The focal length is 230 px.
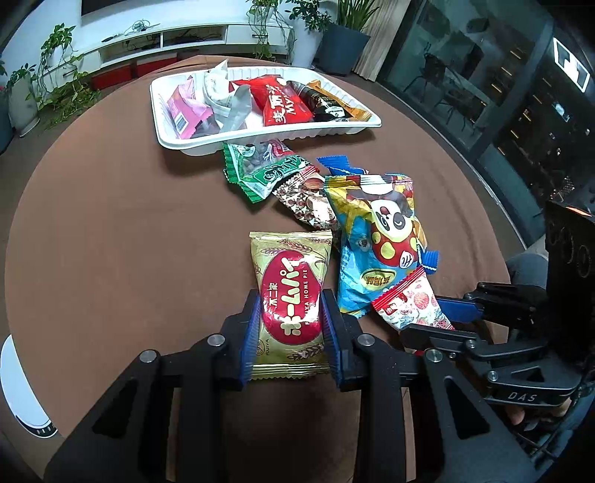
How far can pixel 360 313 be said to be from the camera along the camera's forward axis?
6.01 inches

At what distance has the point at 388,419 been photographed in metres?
0.042

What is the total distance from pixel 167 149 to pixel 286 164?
0.427 ft

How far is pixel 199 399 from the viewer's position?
0.049m

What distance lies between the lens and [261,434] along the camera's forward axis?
0.347 feet

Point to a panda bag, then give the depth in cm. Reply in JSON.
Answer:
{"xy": [379, 230], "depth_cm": 14.2}

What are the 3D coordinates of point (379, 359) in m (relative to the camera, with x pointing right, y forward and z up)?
(0.030, 0.067, -0.041)

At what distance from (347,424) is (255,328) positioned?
0.350 feet

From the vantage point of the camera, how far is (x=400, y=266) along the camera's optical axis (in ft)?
0.469

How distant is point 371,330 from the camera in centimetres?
15.2

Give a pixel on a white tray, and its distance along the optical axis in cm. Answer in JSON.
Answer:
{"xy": [260, 139], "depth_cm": 21.1}

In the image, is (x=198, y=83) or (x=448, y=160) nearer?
(x=198, y=83)

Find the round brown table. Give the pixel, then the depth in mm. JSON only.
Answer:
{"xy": [112, 223], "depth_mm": 152}

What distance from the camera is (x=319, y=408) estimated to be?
0.122 m

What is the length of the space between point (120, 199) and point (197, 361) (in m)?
0.177

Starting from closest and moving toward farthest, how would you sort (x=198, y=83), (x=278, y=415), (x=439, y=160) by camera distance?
(x=278, y=415) → (x=198, y=83) → (x=439, y=160)

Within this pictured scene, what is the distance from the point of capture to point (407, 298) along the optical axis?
0.140m

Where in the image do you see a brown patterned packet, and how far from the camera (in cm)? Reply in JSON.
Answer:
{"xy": [305, 201], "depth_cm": 19.0}

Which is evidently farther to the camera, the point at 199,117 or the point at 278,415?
the point at 199,117

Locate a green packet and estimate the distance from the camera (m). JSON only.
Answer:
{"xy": [260, 173], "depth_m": 0.193}

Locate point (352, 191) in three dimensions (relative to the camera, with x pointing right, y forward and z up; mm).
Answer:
(41, 149, 32)

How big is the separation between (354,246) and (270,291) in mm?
66
